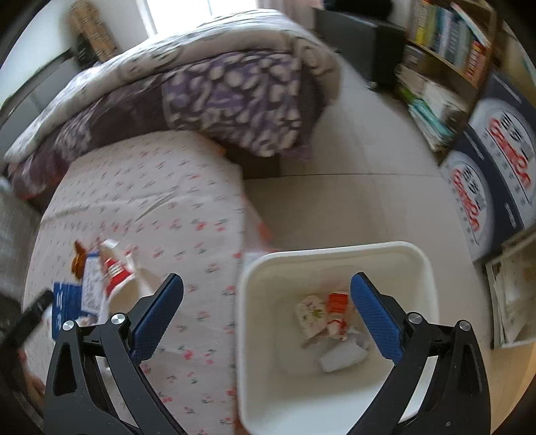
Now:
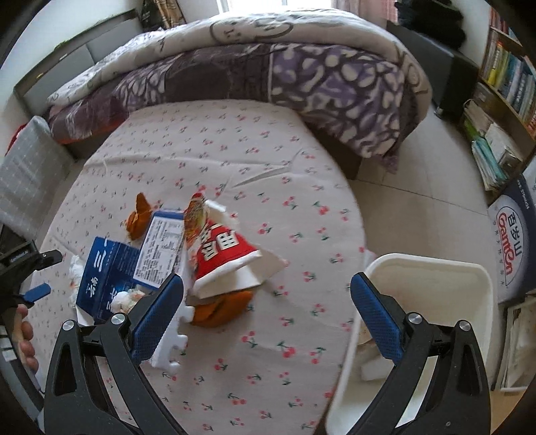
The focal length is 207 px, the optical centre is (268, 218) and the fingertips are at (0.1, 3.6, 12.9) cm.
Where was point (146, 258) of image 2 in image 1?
[86, 291]
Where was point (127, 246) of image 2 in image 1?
[74, 285]
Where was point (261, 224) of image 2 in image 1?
[154, 250]
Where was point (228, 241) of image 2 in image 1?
[114, 271]
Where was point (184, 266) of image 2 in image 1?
[104, 293]
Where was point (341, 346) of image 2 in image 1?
[227, 347]
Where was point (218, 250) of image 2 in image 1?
[110, 279]
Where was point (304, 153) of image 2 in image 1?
[189, 174]
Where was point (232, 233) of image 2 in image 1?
[118, 263]
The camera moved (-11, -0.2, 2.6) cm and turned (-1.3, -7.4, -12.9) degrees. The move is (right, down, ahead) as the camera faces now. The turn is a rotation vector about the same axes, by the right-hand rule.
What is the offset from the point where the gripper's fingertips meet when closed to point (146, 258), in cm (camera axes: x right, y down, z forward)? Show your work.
Same point in image 1: (86, 291)
Lens distortion: too large to triangulate
Estimated depth ≈ 20.2 cm
Right of the camera ≈ -13.8 cm
Down from the camera ≈ 4.4 cm
From the fingertips = (right, down, depth) - fingertips = (-13.8, 4.4, 20.2) - (0.1, 3.6, 12.9) = (-13.9, 0.8, 7.3) cm
Between the fingers? no
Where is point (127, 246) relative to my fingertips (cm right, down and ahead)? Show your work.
Same point in image 1: (74, 285)
Lens distortion: too large to triangulate
Estimated depth ≈ 20.6 cm
Right of the camera ≈ -17.0 cm
Down from the camera ≈ 3.3 cm
From the fingertips = (right, down, depth) - fingertips = (-17.0, 3.3, 20.6) - (0.1, 3.6, 12.9) = (-17.1, -0.3, 7.7) cm
Between the fingers? no
